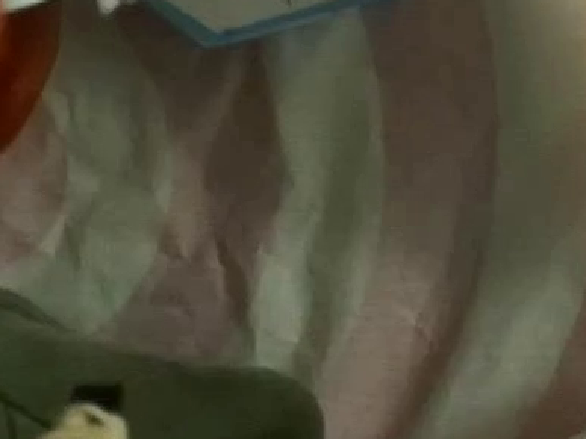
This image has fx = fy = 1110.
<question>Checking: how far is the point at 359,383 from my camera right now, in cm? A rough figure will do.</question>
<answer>24</answer>
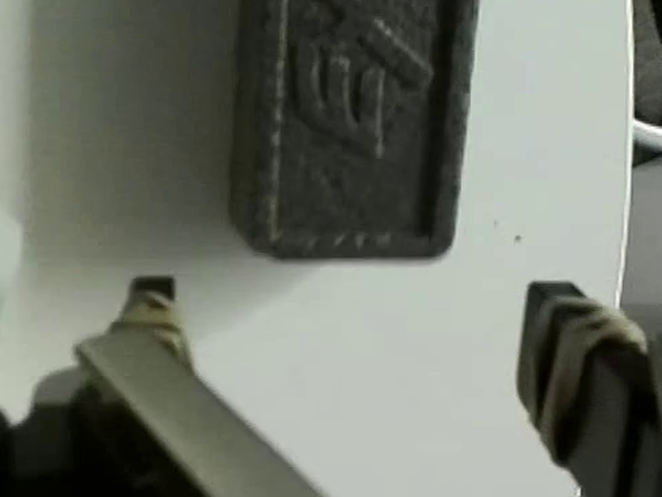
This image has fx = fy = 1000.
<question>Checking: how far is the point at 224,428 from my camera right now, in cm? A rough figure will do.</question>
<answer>11</answer>
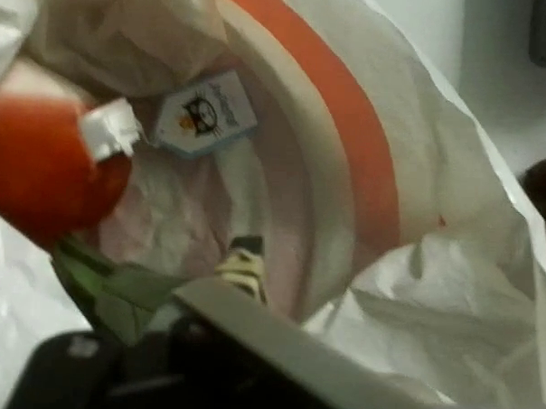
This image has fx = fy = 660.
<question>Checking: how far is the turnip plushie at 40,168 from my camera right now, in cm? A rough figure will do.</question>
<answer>29</answer>
